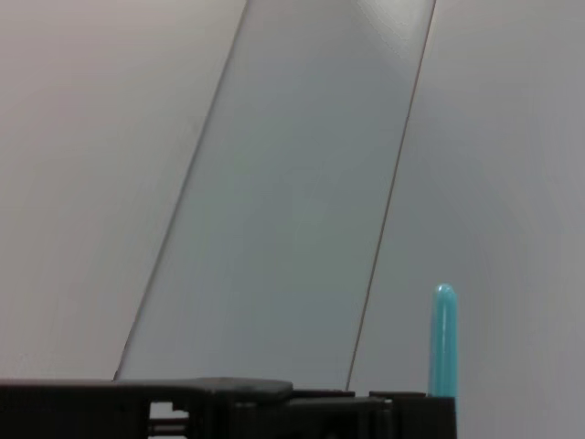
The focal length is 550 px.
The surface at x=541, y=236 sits 45 cm from the camera.
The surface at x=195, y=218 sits 80 cm from the camera.
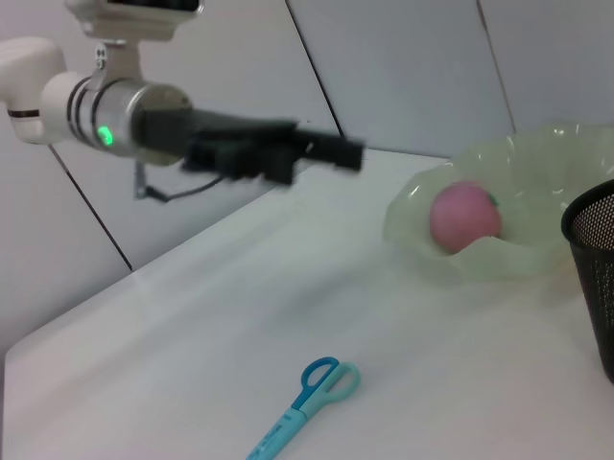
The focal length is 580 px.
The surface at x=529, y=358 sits 39 cm from the camera.
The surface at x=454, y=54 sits 63 cm from the camera.
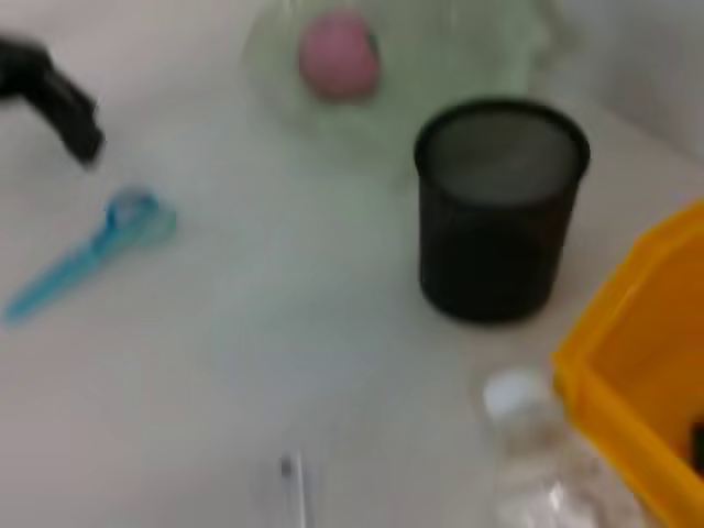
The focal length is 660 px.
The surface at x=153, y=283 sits 42 cm from the camera.
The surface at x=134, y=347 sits 39 cm from the camera.
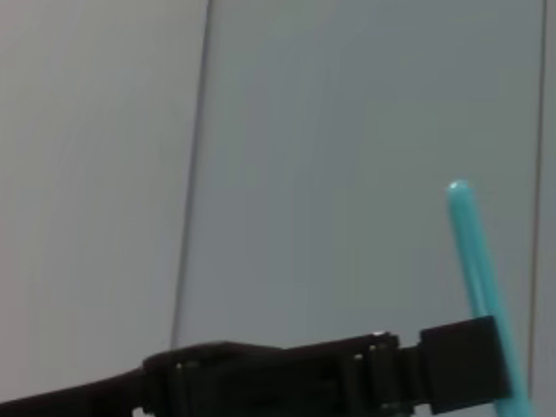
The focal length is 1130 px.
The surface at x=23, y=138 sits 88 cm from the camera.
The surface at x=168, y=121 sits 94 cm from the camera.
